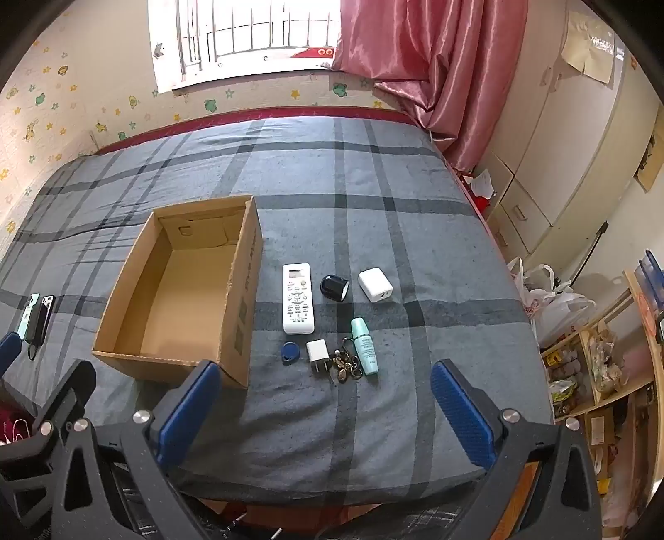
**How far is the white remote @ (297,297) to the mint bottle @ (364,351) in inches? Return JSON.**
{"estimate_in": 5.4}

**The bed @ (373,199) closer than the mint bottle @ (364,351)? Return JSON.**
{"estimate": false}

**Tell me if the white charger block @ (374,284) is farther away than the surface at (428,400). Return JSON.**
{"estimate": true}

**Which lies at a shorter distance from the camera: the empty cardboard box @ (182,290) or the blue key fob @ (286,352)? Return JSON.**
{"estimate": "blue key fob"}

